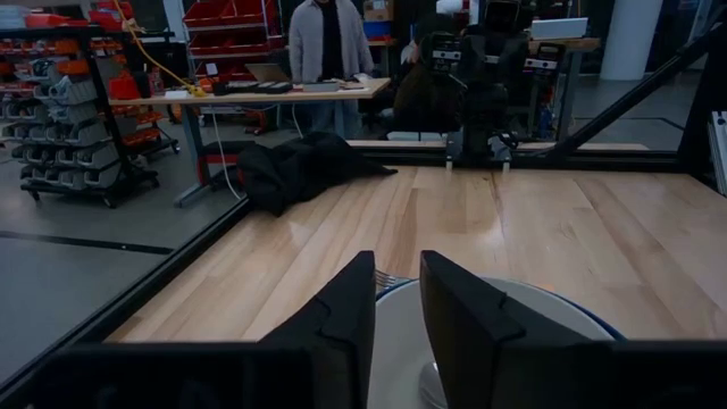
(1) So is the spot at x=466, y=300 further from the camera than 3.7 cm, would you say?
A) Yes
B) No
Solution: A
